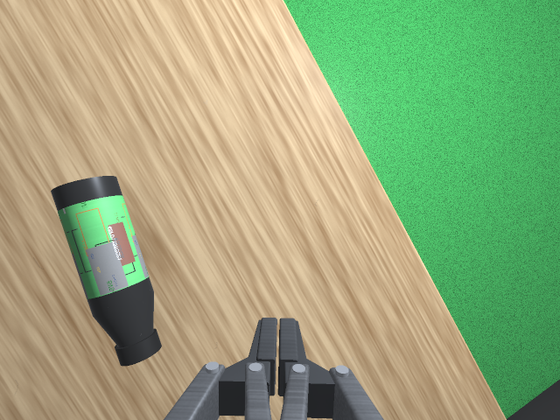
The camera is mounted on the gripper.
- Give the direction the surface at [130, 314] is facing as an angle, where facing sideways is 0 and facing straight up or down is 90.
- about 60 deg
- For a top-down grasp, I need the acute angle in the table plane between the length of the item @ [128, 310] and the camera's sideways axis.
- about 73 deg
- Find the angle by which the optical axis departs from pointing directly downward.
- about 9 deg
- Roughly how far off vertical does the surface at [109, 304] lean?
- about 86 deg
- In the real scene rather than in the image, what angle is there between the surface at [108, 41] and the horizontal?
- about 0 deg
